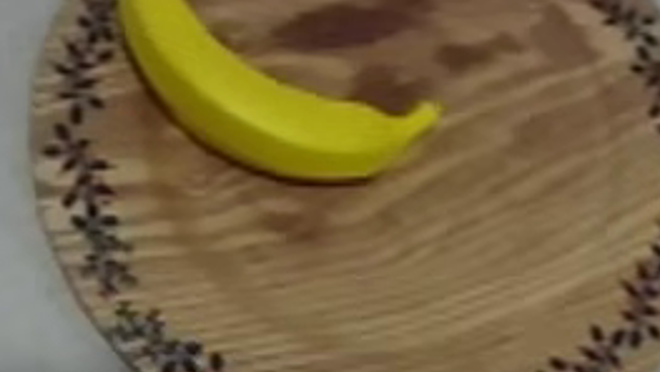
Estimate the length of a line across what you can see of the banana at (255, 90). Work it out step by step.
Real size ≈ 12.5 cm
Edges: (122, 21), (393, 162)
Size in pixels = sqrt((393 - 122)^2 + (162 - 21)^2) = 305 px
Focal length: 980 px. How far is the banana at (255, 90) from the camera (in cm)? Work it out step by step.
Depth = focal length * real size / size in pixels = 980 * 12.5 / 305 = 40.2 cm
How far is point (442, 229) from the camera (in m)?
0.405
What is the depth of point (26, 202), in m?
0.367
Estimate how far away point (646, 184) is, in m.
0.429
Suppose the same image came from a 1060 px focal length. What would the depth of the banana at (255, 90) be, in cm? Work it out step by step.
Depth = focal length * real size / size in pixels = 1060 * 12.5 / 305 = 43.4 cm
